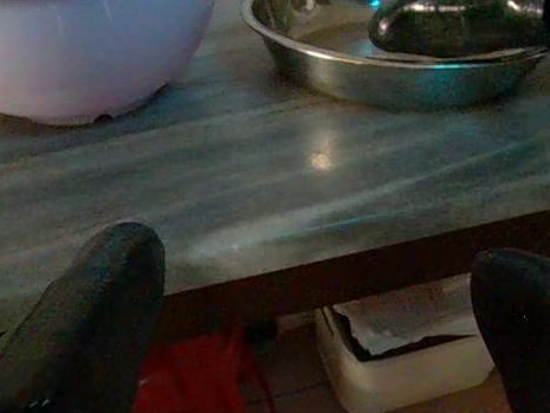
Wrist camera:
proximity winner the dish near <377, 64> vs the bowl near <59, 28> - The bowl
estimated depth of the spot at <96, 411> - 6.8 cm
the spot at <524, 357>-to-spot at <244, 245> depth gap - 7.5 cm
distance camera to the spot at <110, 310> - 7.3 cm
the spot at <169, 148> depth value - 18.9 cm
